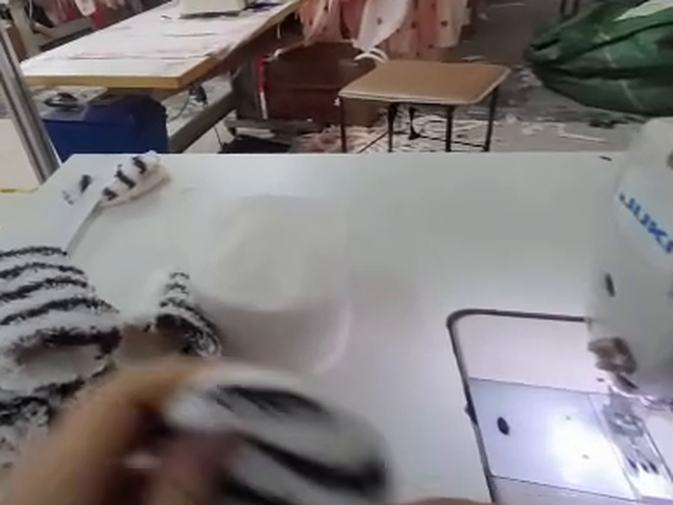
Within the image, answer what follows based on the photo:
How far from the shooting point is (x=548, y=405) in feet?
1.261

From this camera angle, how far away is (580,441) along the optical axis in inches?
14.41

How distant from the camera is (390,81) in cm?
161.3

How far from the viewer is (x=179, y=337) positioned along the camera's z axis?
30.6 centimetres
